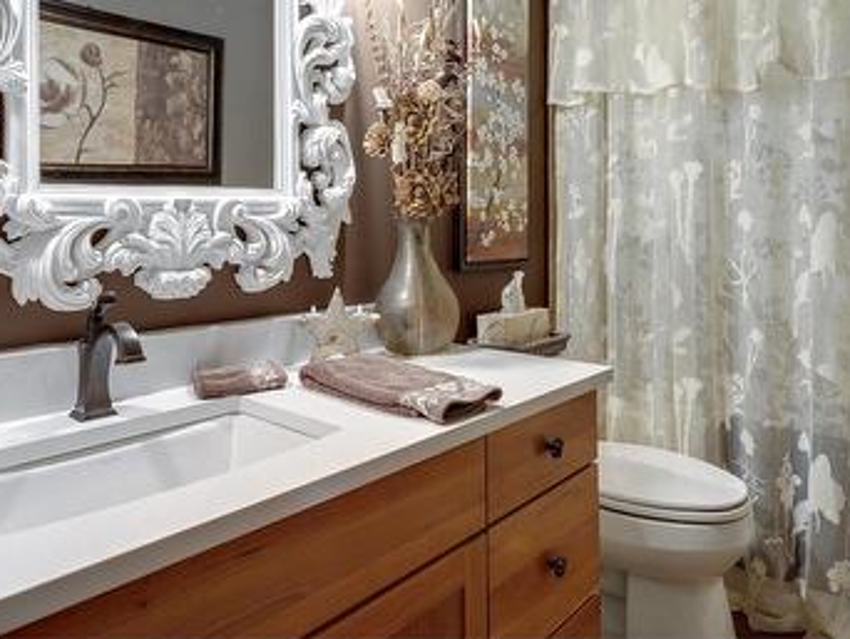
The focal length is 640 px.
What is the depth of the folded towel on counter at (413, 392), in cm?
103.9
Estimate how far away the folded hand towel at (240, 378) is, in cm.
112.0
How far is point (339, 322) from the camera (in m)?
1.32
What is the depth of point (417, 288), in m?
1.42
